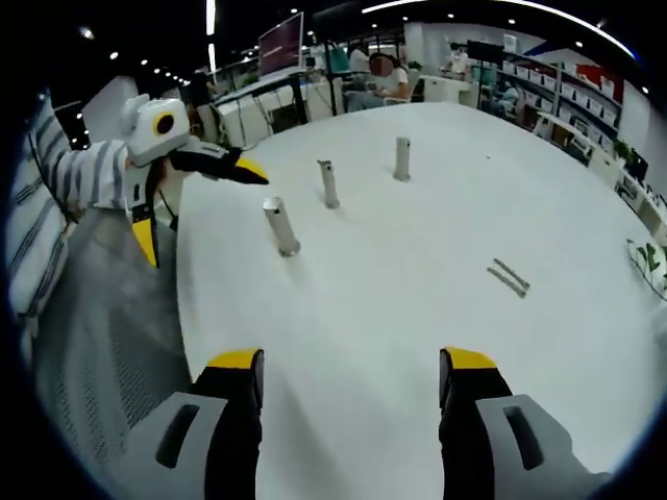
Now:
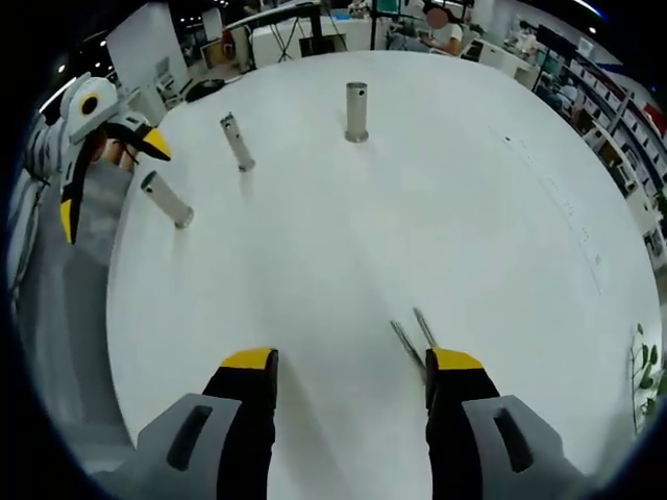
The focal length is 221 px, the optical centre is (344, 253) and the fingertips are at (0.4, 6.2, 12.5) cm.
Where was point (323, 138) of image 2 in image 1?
[380, 180]
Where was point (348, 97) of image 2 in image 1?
[398, 149]
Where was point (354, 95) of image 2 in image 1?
[403, 147]
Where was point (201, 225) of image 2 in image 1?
[313, 251]
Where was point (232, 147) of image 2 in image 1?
[326, 187]
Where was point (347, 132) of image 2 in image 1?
[395, 175]
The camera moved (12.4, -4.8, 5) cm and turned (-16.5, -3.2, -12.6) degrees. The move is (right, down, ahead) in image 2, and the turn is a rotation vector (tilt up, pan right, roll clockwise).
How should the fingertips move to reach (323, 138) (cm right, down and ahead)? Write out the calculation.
Match in image 1: (380, 180)
Lens distortion: small
Without the rotation = (380, 180) rotated by (16.5, 3.2, 12.6) degrees = (425, 112)
Parallax in x = 425 - 323 = 102 px
Pixels from centre = 425 - 344 = 81 px
Depth = (focal length · move right - pixels from centre · move ahead) / parallax = (221 · 12.4 - 81 · 5) / 102 = (2740.4 - 405) / 102 = 2335.4 / 102 = 22.9 cm
Right of the camera ≈ -2.4 cm
Down from the camera ≈ -13.4 cm
From the fingertips = (right, down, depth) - fingertips = (-2.4, -13.4, 22.9) - (0.4, 6.2, 12.5) = (-2.8, -19.6, 10.4) cm
Would the fingertips close on that exact spot? no
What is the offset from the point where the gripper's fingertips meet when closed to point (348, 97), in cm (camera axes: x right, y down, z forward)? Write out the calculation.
Match in image 1: (398, 149)
Lens distortion: too large to triangulate
Estimated depth ≈ 17.1 cm
Right of the camera ≈ 0.4 cm
Down from the camera ≈ -14.8 cm
From the fingertips = (right, down, depth) - fingertips = (0.4, -14.8, 17.1) - (0.4, 6.2, 12.5) = (0.0, -21.0, 4.6) cm
Would the fingertips close on that exact spot? no
